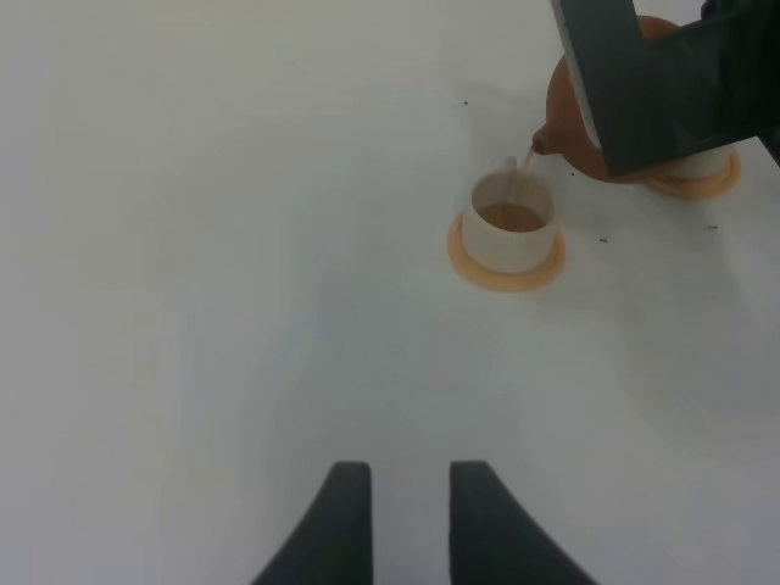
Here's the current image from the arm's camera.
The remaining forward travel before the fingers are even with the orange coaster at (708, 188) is 0.31 metres.
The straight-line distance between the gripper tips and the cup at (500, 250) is 0.26 metres.
